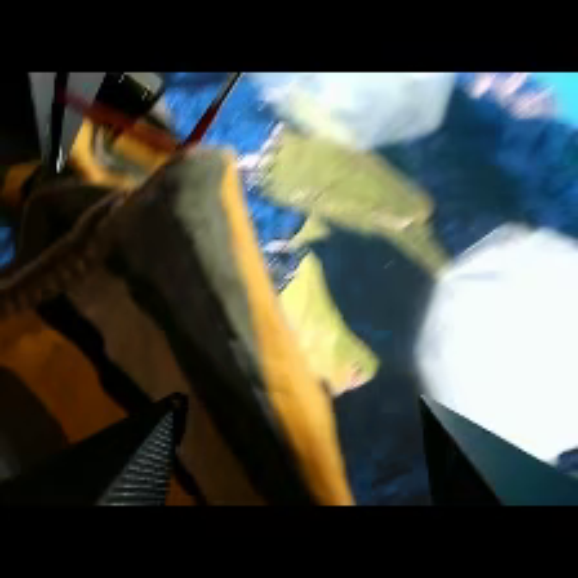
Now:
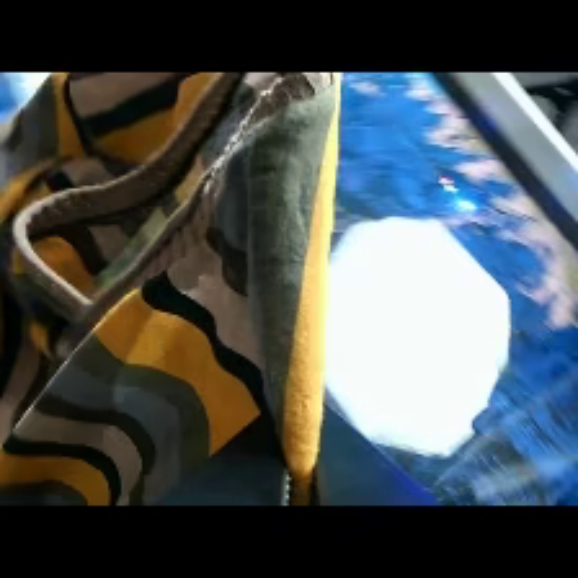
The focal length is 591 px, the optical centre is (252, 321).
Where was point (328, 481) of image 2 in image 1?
on the gripper
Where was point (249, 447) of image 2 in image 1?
on the gripper
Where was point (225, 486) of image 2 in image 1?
on the gripper
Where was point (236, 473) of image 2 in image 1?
on the gripper
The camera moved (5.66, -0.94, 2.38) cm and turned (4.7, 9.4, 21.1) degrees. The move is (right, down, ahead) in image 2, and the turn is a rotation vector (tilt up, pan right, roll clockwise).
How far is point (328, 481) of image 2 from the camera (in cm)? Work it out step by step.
Same point in image 1: it moves with the camera, so can't triangulate
Estimated depth ≈ 11.9 cm
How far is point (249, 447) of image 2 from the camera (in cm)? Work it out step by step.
Same point in image 1: it moves with the camera, so can't triangulate
Estimated depth ≈ 12.7 cm
